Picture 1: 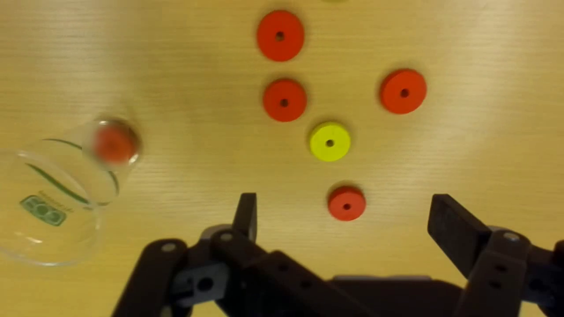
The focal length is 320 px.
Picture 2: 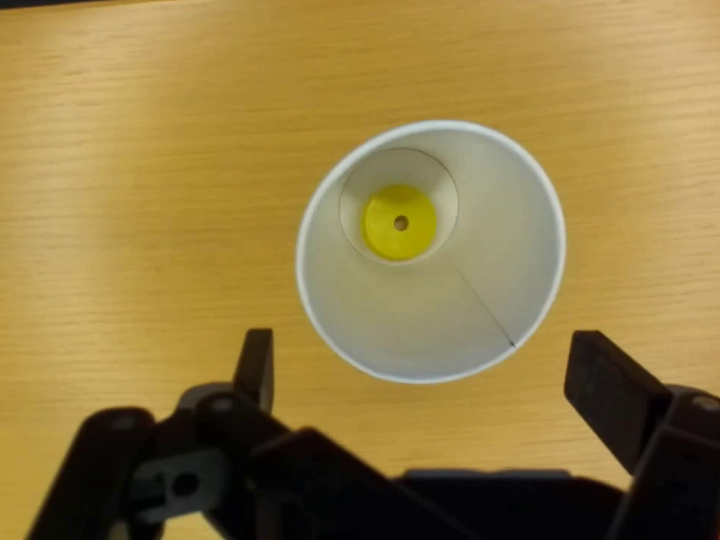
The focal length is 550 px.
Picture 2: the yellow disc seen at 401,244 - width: 39 millimeters
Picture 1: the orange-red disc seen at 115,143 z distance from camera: 285 millimeters
